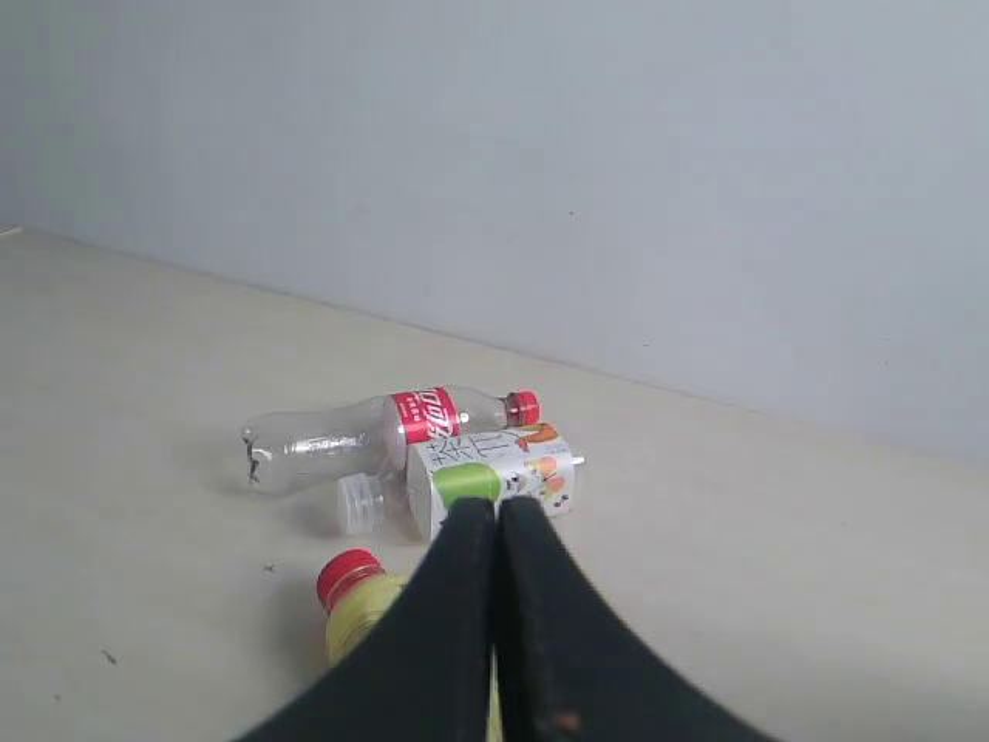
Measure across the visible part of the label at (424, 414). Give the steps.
Actual size: about 4.5 cm
Opposite edges: (401, 419), (456, 409)
Size in pixels = sqrt((456 - 401)^2 + (419 - 409)^2) = 56 px
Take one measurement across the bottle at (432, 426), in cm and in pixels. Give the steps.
Actual size: about 23.6 cm
Opposite edges: (248, 458), (537, 408)
Size in pixels = sqrt((537 - 248)^2 + (458 - 408)^2) = 293 px
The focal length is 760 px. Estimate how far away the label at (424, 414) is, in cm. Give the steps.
Distance = focal length * actual size / size in pixels = 760 * 4.5 / 56 = 61.1 cm
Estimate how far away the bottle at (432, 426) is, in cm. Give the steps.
Distance = focal length * actual size / size in pixels = 760 * 23.6 / 293 = 61.2 cm
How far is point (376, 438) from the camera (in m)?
0.625
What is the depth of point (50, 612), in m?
0.469
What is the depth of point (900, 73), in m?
0.585
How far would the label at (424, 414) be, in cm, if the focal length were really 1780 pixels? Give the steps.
Distance = focal length * actual size / size in pixels = 1780 * 4.5 / 56 = 143.0 cm
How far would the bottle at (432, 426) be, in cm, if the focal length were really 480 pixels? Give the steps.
Distance = focal length * actual size / size in pixels = 480 * 23.6 / 293 = 38.7 cm
